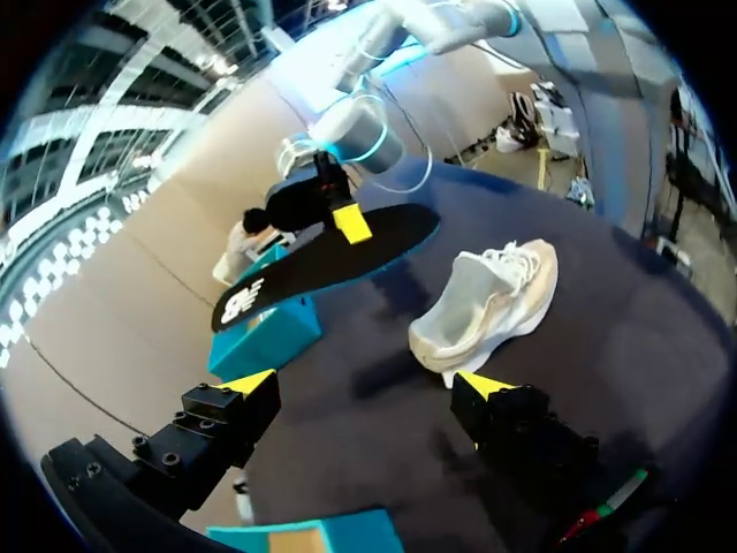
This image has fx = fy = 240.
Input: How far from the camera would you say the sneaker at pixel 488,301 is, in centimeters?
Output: 26.7 cm
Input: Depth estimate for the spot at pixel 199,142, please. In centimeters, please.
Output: 172.8 cm
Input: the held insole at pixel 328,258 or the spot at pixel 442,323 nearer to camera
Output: the held insole at pixel 328,258
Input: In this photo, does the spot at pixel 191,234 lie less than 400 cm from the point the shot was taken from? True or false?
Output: true
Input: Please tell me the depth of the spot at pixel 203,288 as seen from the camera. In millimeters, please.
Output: 2129 mm
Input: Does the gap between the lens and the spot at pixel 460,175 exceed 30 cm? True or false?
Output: true
